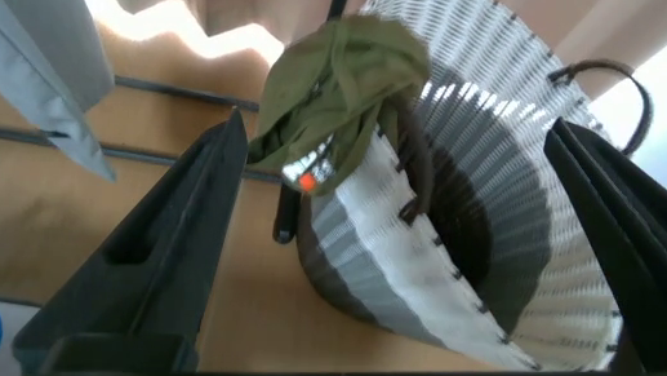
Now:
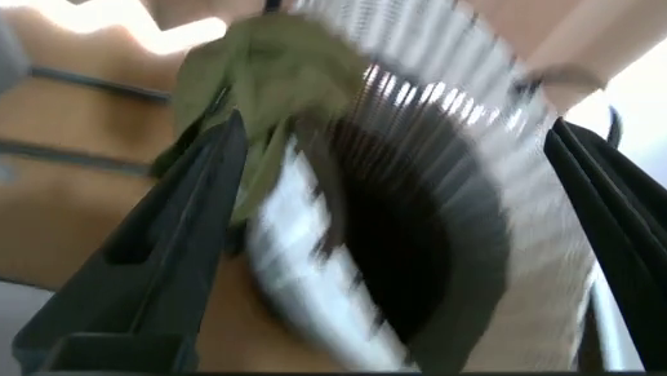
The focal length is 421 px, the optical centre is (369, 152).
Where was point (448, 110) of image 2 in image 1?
[484, 104]
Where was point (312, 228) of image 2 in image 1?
[394, 200]
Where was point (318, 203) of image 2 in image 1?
[401, 178]
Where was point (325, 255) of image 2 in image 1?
[408, 223]
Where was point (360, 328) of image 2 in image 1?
[440, 285]
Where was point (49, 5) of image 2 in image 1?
[109, 15]
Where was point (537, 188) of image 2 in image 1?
hidden
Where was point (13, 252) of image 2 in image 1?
[89, 241]
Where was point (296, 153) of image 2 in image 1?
[379, 136]
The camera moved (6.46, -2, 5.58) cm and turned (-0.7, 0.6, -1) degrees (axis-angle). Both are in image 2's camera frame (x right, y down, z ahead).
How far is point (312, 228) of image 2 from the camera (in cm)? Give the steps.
Same point in image 1: (394, 200)
Lens distortion: small
With the camera's turn undone = (394, 200) rotated by (0.7, -0.6, 1) degrees = (389, 195)
Disparity in x = 389 - 312 = 77 px
Pixels from centre = 389 - 369 = 20 px
Depth = (focal length * move right - pixels from centre * move ahead) / disparity = (421 * 6.46 - 20 * 5.58) / 77 = (2719.66 - 111.6) / 77 = 2608.06 / 77 = 33.9 cm
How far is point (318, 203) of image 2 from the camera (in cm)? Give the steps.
Same point in image 1: (401, 178)
Lens distortion: small
With the camera's turn undone = (401, 178) rotated by (0.7, -0.6, 1) degrees = (396, 173)
Disparity in x = 396 - 318 = 78 px
Pixels from centre = 396 - 369 = 27 px
Depth = (focal length * move right - pixels from centre * move ahead) / disparity = (421 * 6.46 - 27 * 5.58) / 78 = (2719.66 - 150.66) / 78 = 2569 / 78 = 32.9 cm
